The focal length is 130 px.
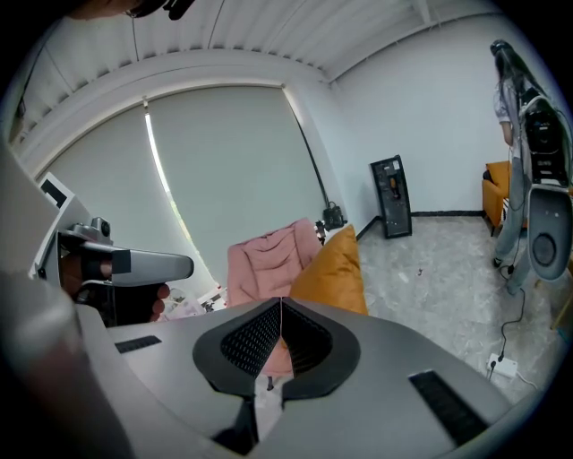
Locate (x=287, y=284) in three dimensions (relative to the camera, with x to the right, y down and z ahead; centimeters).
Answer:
(1.7, 36.1, 86.2)

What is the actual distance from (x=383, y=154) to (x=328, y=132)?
1005mm

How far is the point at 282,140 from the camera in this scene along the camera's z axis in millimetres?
1501

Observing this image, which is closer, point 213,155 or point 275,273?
point 275,273

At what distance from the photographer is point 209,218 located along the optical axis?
1118 millimetres

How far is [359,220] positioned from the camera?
1.954 meters

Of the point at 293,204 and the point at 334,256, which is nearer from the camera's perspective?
the point at 334,256

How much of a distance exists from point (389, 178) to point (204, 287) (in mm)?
2380

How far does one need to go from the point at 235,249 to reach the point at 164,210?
0.752 m

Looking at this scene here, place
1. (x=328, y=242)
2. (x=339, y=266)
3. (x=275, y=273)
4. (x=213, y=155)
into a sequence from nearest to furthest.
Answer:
(x=339, y=266) < (x=328, y=242) < (x=275, y=273) < (x=213, y=155)

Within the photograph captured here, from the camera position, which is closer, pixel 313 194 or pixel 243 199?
pixel 243 199

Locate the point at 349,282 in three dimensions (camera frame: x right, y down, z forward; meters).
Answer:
(0.171, 0.140, 0.326)

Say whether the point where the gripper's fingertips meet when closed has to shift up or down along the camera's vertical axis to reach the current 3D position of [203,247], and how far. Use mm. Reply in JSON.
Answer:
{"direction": "down", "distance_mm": 104}

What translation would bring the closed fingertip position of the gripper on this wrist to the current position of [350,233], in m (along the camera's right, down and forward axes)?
(0.240, -0.041, 0.348)

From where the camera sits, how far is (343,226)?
170.5 cm

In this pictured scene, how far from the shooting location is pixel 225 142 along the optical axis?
3.770 feet

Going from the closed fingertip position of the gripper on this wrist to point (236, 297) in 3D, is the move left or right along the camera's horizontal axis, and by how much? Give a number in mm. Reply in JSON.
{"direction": "left", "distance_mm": 287}

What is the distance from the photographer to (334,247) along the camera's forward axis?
1.385ft

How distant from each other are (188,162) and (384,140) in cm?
261.4

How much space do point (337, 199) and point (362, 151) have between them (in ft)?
3.658

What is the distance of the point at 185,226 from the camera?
1.007 meters

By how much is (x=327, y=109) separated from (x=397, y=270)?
2329 millimetres

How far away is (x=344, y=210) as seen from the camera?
177.0cm

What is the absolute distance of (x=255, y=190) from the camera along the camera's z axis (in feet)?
4.432

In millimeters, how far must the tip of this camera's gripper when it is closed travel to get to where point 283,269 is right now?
819

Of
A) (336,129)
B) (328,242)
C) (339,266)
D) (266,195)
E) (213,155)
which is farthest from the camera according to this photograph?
(336,129)

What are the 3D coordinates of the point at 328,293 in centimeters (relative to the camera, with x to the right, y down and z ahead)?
(11.1, 16.4, 32.3)
